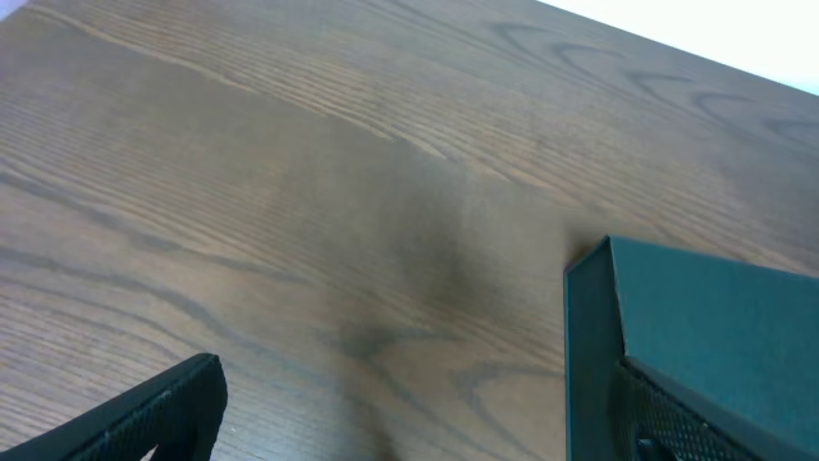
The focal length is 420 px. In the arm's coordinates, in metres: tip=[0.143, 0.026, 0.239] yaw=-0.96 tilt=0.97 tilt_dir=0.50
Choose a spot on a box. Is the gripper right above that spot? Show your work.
Box: at (686, 319)
Spot straight below the gripper: (358, 434)
Gap right in the image ~ 0.232 m
Gap up in the image ~ 0.075 m
Image right, in the arm's axes = (cos(yaw), sin(yaw)) = (cos(-0.96), sin(-0.96)) = (0.574, -0.819)
Image up, in the arm's axes = (-sin(yaw), cos(yaw)) = (0.819, 0.574)
Move = gap right * image right + gap up * image up = 0.232 * (0.574, -0.819) + 0.075 * (0.819, 0.574) = (0.195, -0.147) m
New position = tip + move = (0.143, 0.026) + (0.195, -0.147) = (0.338, -0.121) m
Length of the move = sqrt(0.195**2 + (-0.147)**2) = 0.244 m
Lined up (within 0.02 m)? 0.244 >= 0.02, so no
